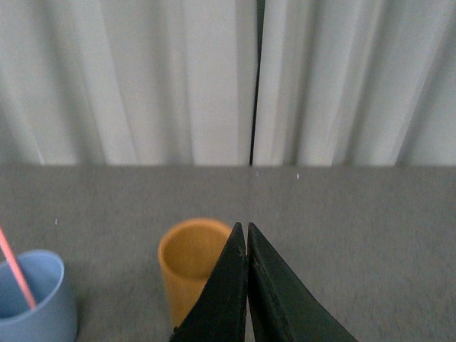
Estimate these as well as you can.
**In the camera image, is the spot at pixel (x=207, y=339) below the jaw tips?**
Yes.

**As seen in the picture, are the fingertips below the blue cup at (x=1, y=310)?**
No.

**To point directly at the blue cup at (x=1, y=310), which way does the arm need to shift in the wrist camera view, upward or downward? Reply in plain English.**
Nudge it down.

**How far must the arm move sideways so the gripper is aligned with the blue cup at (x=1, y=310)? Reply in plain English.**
Roughly 8.8 inches left for the blue cup at (x=1, y=310).

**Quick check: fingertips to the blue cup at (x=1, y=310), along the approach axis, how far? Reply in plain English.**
The blue cup at (x=1, y=310): 4.5 inches.

